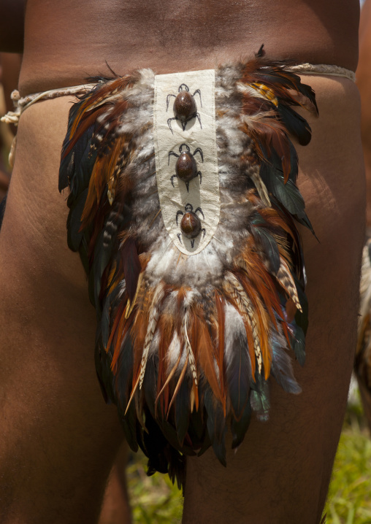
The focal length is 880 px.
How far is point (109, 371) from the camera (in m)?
0.927
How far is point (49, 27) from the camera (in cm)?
96.9
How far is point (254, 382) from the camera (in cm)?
88.1
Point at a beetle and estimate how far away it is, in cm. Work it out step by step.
Location: (184, 106)
Endpoints: (182, 129), (186, 85)
Apparent span = √((186 − 182)² + (129 − 85)²) = 44 px
True span ≈ 4.6 cm
Depth = focal length × true span ÷ apparent span = 880 × 4.6 ÷ 44 = 92.0 cm
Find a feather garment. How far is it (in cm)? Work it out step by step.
Location: (208, 295)
Endpoints: (182, 482), (220, 67)
Apparent span = √((220 − 182)² + (482 − 67)²) = 417 px
True span ≈ 42.7 cm
Depth = focal length × true span ÷ apparent span = 880 × 42.7 ÷ 417 = 90.1 cm
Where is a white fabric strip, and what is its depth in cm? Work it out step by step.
Location: (180, 144)
Endpoints: (182, 74), (191, 253)
Apparent span = √((191 − 182)² + (253 − 74)²) = 179 px
True span ≈ 18.6 cm
Depth = focal length × true span ÷ apparent span = 880 × 18.6 ÷ 179 = 91.4 cm
